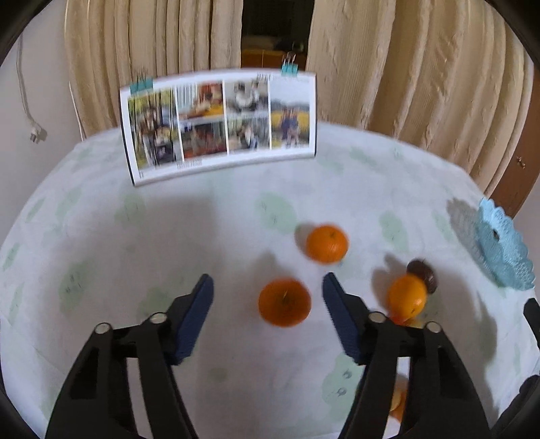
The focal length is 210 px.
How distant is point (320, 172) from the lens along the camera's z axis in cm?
30.6

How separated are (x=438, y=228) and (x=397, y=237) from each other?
106 millimetres

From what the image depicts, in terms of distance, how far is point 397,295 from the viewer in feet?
0.49

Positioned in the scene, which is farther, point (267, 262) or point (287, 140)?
point (287, 140)

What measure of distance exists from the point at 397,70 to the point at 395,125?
0.19m

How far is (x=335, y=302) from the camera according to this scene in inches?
3.73

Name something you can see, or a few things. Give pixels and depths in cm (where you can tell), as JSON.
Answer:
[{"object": "dark brown fruit", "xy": [423, 270], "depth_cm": 15.6}, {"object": "orange", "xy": [284, 302], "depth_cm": 13.6}, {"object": "round table", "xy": [135, 236], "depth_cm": 19.7}, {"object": "blue lace basket", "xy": [503, 250]}, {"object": "standing photo card", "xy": [219, 125], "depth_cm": 26.0}]

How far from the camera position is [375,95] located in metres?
0.46

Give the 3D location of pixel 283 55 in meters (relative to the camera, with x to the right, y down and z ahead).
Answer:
(0.047, -0.525, 0.493)

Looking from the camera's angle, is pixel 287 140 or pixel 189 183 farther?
pixel 287 140

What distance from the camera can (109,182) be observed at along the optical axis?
0.845ft

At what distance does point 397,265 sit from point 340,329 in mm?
160

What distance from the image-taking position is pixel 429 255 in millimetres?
209

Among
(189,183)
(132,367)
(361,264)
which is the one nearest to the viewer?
(132,367)

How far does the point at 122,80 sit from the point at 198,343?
2.318 ft

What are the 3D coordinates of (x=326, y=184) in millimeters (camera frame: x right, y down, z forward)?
(83, -54, 284)

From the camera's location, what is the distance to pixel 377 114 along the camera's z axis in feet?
1.93

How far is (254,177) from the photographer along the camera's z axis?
0.924 feet
